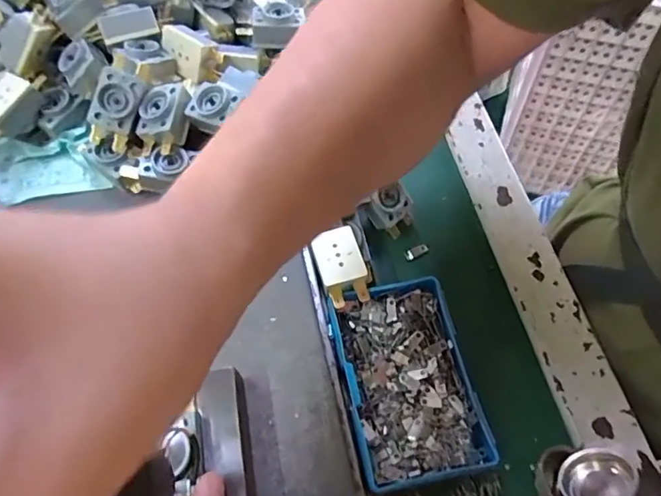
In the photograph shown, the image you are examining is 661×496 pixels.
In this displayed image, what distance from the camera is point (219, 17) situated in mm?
405

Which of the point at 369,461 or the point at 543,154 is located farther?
the point at 543,154

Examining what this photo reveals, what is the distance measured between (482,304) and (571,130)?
0.831 meters

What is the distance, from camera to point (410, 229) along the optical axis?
36.7 centimetres

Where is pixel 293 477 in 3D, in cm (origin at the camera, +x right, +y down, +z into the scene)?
(-1.9, 11.9, 26.2)

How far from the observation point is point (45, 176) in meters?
0.362

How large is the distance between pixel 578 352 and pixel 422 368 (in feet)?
0.323

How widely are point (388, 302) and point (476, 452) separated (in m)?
0.099

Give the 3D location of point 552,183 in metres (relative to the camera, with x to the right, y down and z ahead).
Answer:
(0.501, -0.144, 1.166)

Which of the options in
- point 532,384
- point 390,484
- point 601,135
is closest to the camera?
point 390,484

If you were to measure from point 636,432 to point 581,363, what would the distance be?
0.152 ft

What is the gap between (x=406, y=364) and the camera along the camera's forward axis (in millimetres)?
308

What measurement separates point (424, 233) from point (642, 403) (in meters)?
0.170

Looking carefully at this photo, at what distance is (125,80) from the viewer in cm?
33.2

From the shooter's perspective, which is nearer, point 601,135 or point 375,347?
point 375,347

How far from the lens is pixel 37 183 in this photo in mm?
359

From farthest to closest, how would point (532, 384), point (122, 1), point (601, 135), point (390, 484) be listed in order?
point (601, 135)
point (122, 1)
point (532, 384)
point (390, 484)

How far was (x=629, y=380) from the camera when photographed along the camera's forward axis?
0.310m

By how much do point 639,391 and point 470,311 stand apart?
109 mm

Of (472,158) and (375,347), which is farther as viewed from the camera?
(472,158)

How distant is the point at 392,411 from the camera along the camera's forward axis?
0.296 metres

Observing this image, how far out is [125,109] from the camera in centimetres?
33.2

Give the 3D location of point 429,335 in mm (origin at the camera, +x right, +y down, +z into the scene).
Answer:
(61, 54, 312)
